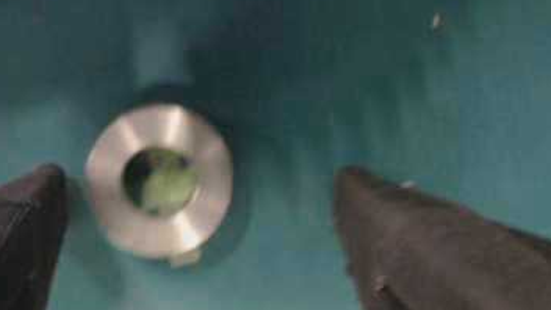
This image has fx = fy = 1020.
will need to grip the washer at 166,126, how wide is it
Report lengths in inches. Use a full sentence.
The width of the washer at 166,126 is 0.9 in.
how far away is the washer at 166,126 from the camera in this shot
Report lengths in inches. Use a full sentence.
Judging by eye, the washer at 166,126 is 6.3 in from the camera.
